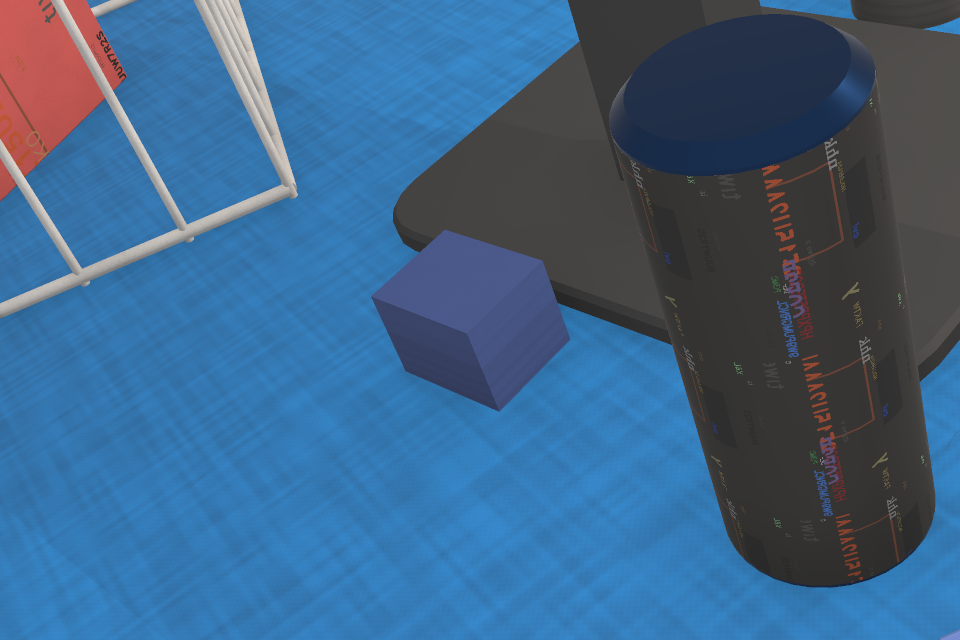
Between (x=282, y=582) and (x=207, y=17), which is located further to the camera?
(x=207, y=17)

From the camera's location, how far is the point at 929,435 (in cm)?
35.6

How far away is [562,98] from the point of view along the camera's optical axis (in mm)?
525

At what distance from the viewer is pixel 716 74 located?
0.877 ft

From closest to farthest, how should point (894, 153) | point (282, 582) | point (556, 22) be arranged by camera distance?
point (282, 582), point (894, 153), point (556, 22)

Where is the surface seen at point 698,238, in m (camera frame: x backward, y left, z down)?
(-0.263, -0.043, -0.016)

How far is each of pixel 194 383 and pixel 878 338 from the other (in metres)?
0.267

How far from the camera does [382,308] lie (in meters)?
0.423

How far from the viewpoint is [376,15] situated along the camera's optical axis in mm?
658

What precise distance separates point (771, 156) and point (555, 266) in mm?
200

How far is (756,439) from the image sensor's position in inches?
11.69

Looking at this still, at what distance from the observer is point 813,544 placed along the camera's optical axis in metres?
0.315

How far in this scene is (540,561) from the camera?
0.364 metres

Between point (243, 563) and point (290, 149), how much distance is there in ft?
0.771

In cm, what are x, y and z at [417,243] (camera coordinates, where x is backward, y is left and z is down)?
(-48.6, 2.3, -2.8)

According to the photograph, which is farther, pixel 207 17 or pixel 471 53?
pixel 471 53
